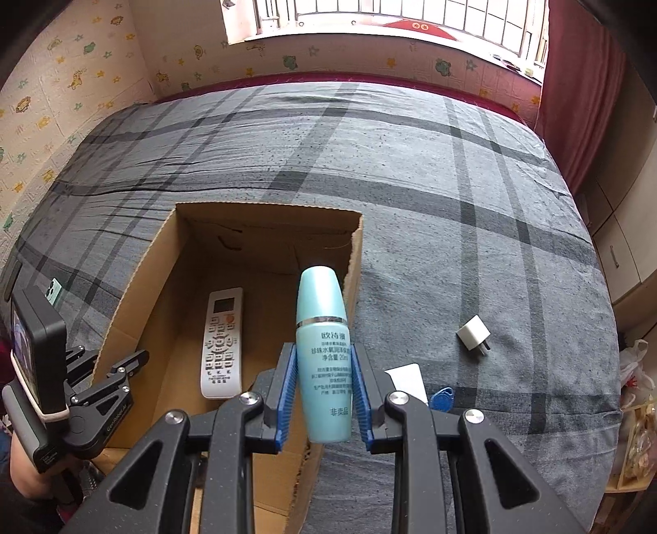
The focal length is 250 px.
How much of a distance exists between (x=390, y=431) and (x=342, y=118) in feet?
2.079

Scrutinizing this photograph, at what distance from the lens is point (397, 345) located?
0.875 feet

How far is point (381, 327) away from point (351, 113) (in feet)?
1.754

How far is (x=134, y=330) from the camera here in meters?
0.205

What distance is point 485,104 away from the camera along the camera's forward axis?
68.4cm

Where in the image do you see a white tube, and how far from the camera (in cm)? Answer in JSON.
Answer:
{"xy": [407, 380], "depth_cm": 22.8}

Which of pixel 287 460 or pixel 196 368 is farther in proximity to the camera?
pixel 196 368

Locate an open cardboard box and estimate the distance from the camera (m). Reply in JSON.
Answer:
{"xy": [267, 210], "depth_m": 0.231}

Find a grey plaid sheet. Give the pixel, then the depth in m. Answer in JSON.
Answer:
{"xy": [452, 185], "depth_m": 0.387}

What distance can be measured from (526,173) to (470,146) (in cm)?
15.4

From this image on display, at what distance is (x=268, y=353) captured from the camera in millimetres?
271

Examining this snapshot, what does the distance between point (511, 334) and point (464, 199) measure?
9.44 inches

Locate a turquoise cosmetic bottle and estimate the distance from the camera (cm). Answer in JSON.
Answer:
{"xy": [320, 298], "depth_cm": 12.5}

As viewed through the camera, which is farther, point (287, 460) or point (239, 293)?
point (239, 293)

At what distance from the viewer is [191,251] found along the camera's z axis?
0.942 ft

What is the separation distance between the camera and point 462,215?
353 millimetres

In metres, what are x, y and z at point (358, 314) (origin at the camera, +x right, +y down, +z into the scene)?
(0.039, 0.033, 0.288)

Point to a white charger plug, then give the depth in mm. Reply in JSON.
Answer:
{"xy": [474, 331], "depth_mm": 247}

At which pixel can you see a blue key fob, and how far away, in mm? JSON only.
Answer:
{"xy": [442, 399], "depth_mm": 229}

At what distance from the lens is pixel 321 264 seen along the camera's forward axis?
0.284 metres

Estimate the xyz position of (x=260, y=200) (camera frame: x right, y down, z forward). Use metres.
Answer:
(-0.105, -0.140, 0.391)

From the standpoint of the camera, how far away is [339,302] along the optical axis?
0.128 meters

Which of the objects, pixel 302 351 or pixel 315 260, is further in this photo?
pixel 315 260
